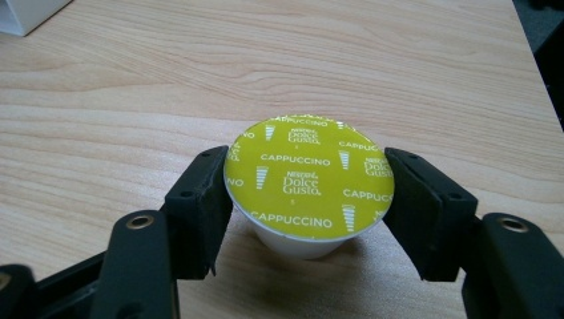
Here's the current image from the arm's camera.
What is the depth value of the point at (x=359, y=64)?
a. 598 millimeters
b. 328 millimeters
c. 180 millimeters
c
The point at (x=543, y=285) is how far from the camera?
a. 89 millimeters
b. 14 millimeters
c. 26 millimeters
d. 48 millimeters
d
How far into the scene is the point at (x=180, y=231), counting from the camera?
a. 267 millimeters
b. 35 millimeters
c. 135 millimeters
d. 69 millimeters
d
How far is the point at (x=325, y=212) from where the picture was taken?
a. 120 millimeters
b. 70 millimeters
b
I need to know which of the point at (x=492, y=104) and the point at (x=85, y=208) is farther from the camera.
a. the point at (x=492, y=104)
b. the point at (x=85, y=208)
a
